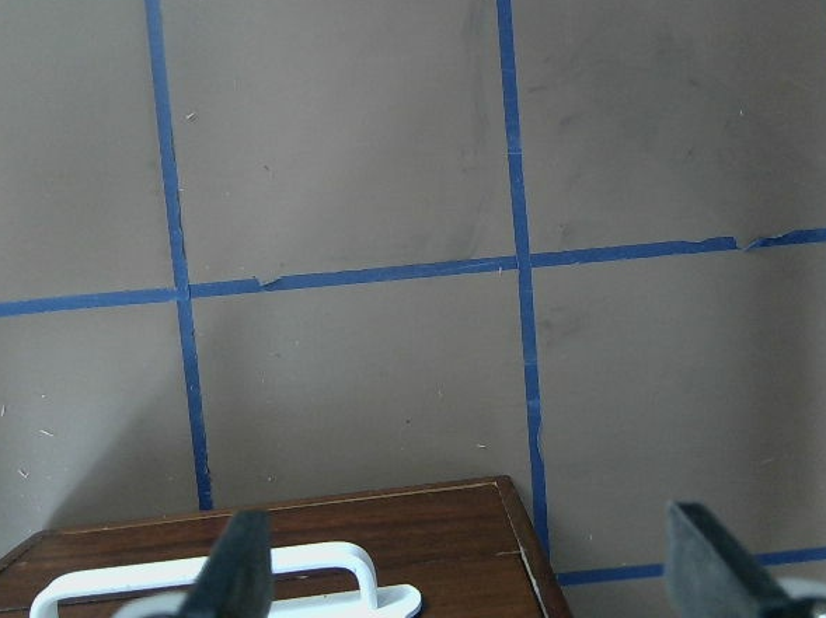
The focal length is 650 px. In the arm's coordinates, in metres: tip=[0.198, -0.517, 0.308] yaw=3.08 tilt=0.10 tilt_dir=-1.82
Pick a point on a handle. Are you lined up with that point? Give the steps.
Handle: pixel (314, 558)
Spot straight below the gripper: (428, 360)
Error right in the picture ≈ -0.062 m
Error up in the picture ≈ -0.077 m
Picture right, in the arm's axes = (cos(yaw), sin(yaw)) = (cos(3.08), sin(3.08)) = (-0.998, 0.062)
Picture up, in the arm's axes = (-sin(yaw), cos(yaw)) = (-0.062, -0.998)
Move = error right × picture right + error up × picture up = -0.062 × (-0.998, 0.062) + (-0.077) × (-0.062, -0.998) = (0.067, 0.073) m
Goal = tip + move = (0.198, -0.517) + (0.067, 0.073) = (0.265, -0.444) m
Length of the move = √(0.067² + 0.073²) = 0.099 m
Lined up (within 0.02 m)? 0.099 ≥ 0.02, so no
